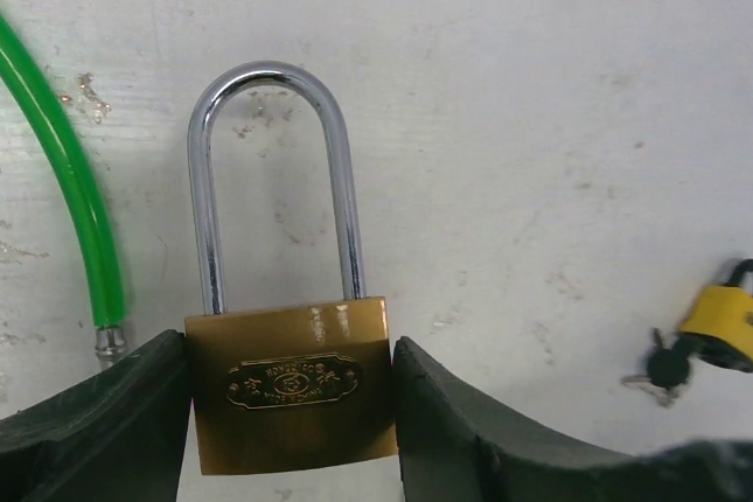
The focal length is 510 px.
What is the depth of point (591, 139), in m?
0.25
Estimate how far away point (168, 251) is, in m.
0.19
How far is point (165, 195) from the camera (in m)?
0.19
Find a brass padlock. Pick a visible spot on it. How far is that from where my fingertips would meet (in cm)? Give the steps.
Where the fingertips would meet: pixel (290, 343), depth ≈ 14.9 cm
Brass padlock: pixel (291, 368), depth ≈ 13.7 cm
Forward = object depth - fingertip depth = 13.7 - 14.9 = -1.2 cm
Right of the fingertips ≈ 0.1 cm
Down from the fingertips ≈ 0.5 cm
Straight-line distance = √(forward² + right² + down²) = √((-1.2)² + 0.1² + 0.5²) = 1.3 cm
